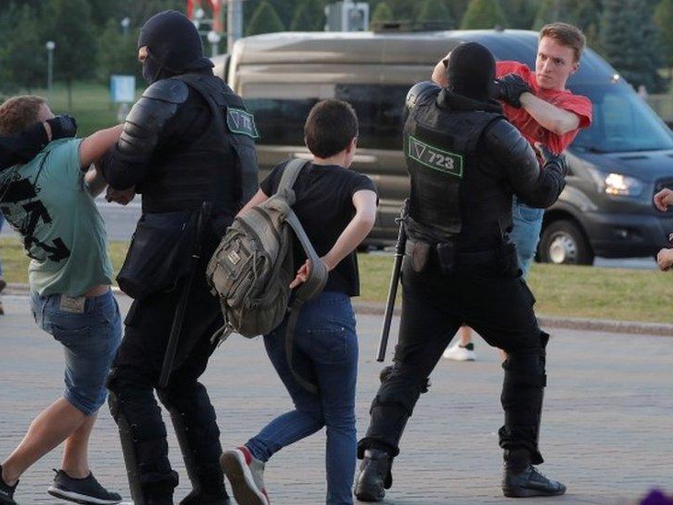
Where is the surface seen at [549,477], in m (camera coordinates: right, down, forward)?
(0.90, 0.95, 7.56)

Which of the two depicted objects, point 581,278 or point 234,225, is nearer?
point 234,225

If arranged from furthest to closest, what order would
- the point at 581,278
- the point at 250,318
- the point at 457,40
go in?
the point at 457,40 → the point at 581,278 → the point at 250,318

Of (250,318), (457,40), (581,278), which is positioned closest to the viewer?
(250,318)

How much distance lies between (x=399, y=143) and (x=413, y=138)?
12414mm

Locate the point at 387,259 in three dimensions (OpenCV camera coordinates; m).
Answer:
(0.51, 0.07, 18.04)

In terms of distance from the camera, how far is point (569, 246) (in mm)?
19168

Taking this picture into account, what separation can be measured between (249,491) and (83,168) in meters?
1.29

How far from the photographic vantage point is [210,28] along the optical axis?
67515 mm

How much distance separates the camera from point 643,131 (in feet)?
64.2

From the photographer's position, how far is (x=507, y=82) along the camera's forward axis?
23.6 feet

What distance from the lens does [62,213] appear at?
6.40 m

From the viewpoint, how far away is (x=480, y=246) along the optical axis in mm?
6899

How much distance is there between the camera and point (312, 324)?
6.30 metres

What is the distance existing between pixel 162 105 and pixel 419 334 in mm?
1561

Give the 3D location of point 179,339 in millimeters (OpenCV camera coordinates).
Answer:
(-547, 305, 6274)

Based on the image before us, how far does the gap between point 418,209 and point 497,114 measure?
50 centimetres

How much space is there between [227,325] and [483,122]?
4.32 ft

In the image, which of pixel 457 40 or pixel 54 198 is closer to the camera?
pixel 54 198

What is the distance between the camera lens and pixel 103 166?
6321 millimetres

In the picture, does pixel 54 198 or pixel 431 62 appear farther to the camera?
pixel 431 62

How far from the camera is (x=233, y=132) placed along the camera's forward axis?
628 cm

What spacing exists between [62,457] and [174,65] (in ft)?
7.70
